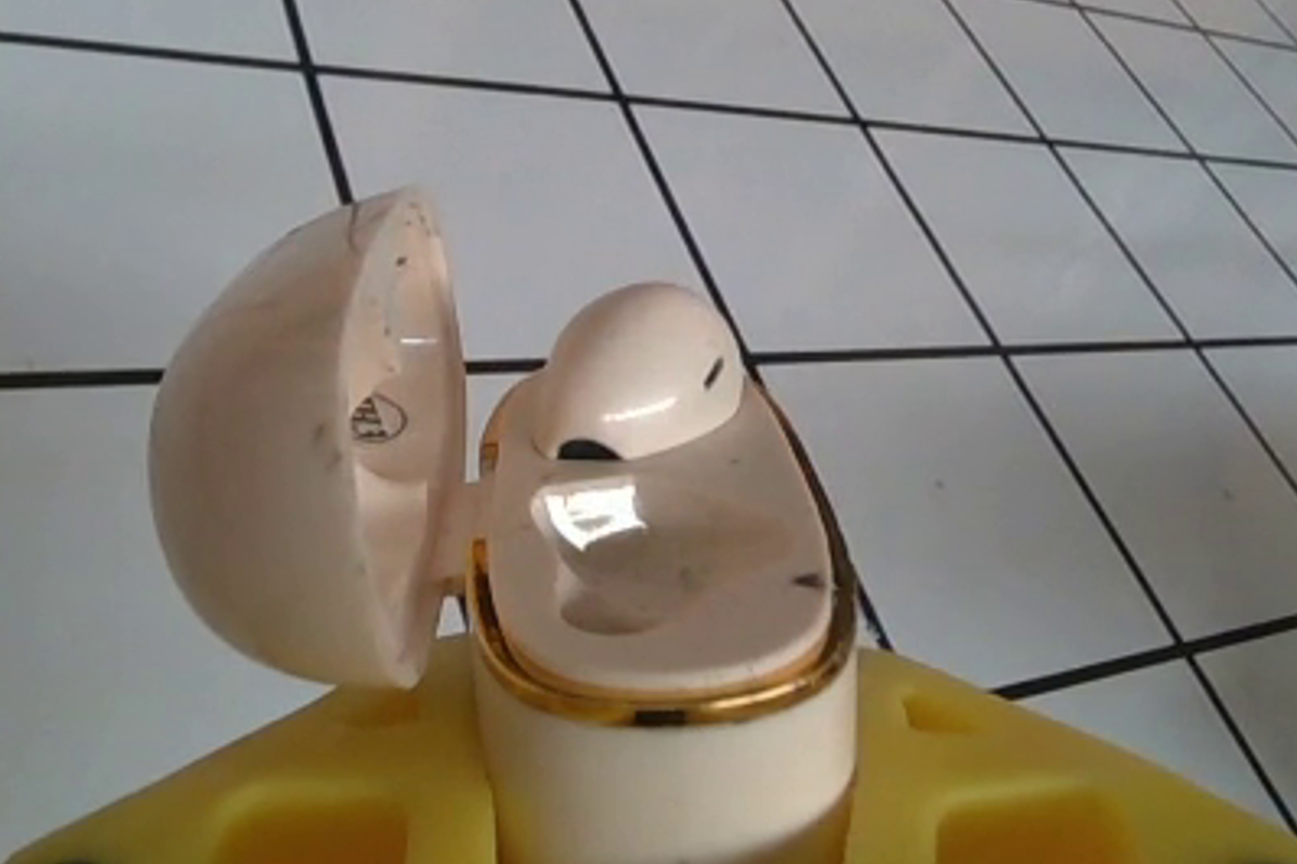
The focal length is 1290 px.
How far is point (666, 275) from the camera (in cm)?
35.4
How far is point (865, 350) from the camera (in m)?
0.371
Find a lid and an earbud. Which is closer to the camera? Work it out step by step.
Lid: at (314, 415), depth ≈ 6.7 cm
Earbud: at (646, 366), depth ≈ 8.9 cm
Depths: 6.7 < 8.9
Answer: lid
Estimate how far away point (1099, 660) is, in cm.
32.9
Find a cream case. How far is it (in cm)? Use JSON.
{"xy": [640, 552], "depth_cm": 8.0}
